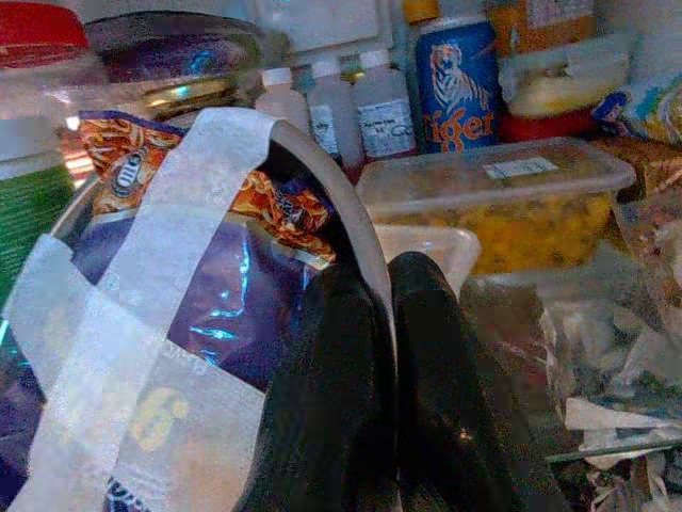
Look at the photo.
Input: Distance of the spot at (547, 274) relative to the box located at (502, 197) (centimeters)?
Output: Approx. 6 cm.
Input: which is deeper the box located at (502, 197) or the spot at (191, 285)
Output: The box located at (502, 197).
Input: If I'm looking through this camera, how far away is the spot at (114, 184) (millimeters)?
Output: Approx. 123 mm.
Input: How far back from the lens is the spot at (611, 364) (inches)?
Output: Approx. 11 in.
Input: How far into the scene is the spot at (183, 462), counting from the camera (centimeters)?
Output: Approx. 10 cm.
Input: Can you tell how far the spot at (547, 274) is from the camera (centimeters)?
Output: Approx. 29 cm.
